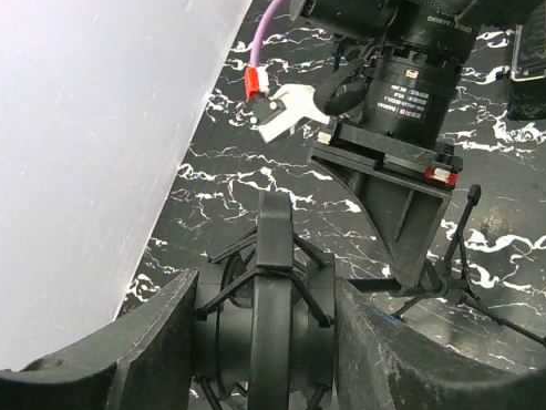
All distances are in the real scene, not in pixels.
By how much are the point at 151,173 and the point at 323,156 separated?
0.500 m

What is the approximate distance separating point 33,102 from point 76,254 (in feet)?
0.740

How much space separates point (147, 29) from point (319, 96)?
1.571 ft

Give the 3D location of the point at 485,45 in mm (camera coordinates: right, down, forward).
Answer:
(278, -208, 579)

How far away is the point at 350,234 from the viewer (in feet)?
1.868

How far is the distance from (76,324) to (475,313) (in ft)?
1.873

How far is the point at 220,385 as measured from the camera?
0.131 metres

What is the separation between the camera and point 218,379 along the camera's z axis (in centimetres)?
13.0

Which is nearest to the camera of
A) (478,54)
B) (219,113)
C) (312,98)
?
(312,98)

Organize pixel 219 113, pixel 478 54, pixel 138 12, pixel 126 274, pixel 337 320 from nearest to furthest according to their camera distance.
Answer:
pixel 337 320
pixel 478 54
pixel 138 12
pixel 126 274
pixel 219 113

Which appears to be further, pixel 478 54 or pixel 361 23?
pixel 478 54

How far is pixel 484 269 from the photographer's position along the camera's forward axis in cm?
47.5

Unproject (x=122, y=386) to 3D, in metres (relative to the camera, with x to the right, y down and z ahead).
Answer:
(-0.024, 0.029, 0.067)

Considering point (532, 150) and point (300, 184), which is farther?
point (300, 184)

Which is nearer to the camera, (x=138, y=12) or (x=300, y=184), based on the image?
(x=300, y=184)

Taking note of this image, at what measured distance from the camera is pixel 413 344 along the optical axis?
0.086 metres

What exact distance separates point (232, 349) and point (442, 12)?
0.239 meters

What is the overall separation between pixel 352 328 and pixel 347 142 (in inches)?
8.52

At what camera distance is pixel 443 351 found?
3.24 inches

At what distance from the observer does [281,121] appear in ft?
1.087

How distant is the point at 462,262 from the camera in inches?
18.89

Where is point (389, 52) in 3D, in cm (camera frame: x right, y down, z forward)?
(7.6, -9.9, 29.0)

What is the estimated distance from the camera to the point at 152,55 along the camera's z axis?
71.0 centimetres
